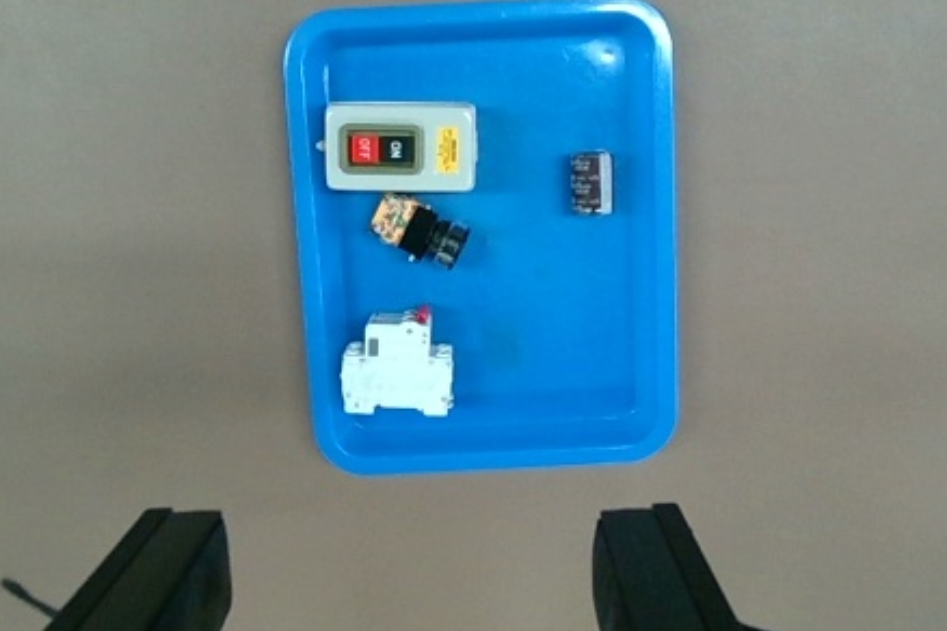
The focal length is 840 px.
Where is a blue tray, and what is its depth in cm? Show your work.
Location: (552, 307)
Endpoints: (474, 2), (499, 468)
Apparent span = √((499 - 474)² + (468 - 2)²) = 467 px
Physical span ≈ 33.4 cm
Distance from the camera = focal length × physical span / apparent span = 840 × 33.4 / 467 = 60.1 cm
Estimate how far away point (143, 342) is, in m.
0.632
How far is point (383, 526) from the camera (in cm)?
65.7
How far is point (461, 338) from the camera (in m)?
0.631
